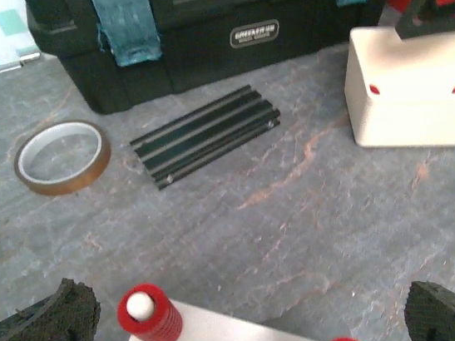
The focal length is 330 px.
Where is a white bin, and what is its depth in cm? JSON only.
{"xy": [414, 111], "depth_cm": 29.2}
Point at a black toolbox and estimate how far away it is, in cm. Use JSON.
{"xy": [209, 42], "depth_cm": 35.0}
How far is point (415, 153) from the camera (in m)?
0.341
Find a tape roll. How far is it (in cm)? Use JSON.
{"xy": [81, 179], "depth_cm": 31.5}
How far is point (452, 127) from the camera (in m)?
0.313
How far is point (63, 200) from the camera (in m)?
0.313
